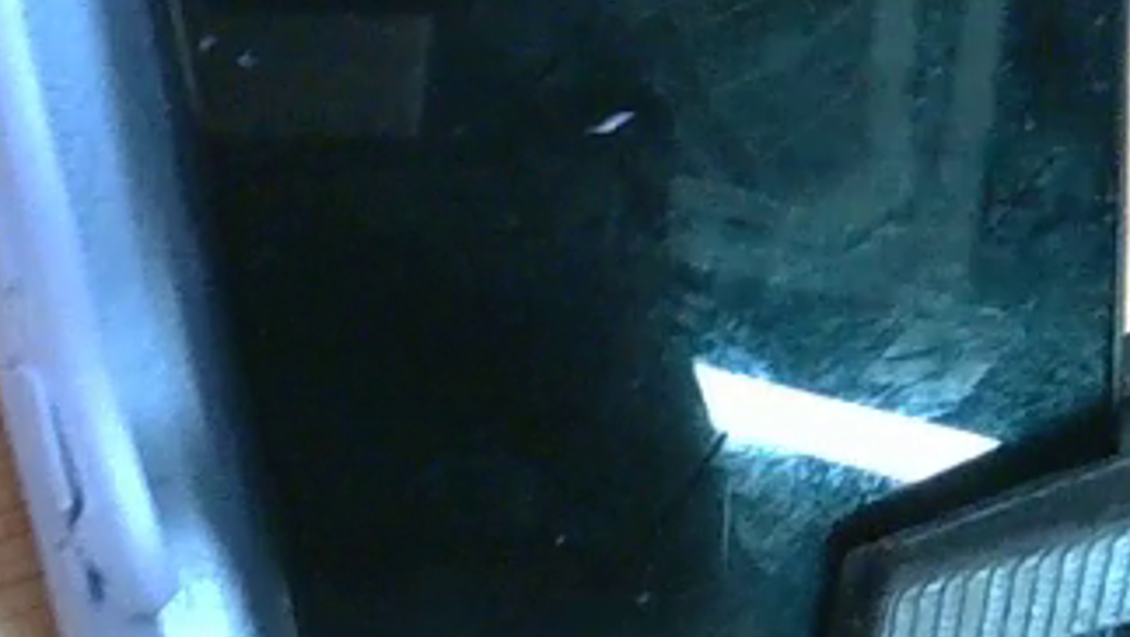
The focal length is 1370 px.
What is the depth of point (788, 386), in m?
0.106
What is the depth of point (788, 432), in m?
0.107
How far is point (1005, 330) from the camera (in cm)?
10.8
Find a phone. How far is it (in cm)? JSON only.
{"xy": [530, 117], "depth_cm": 9.6}
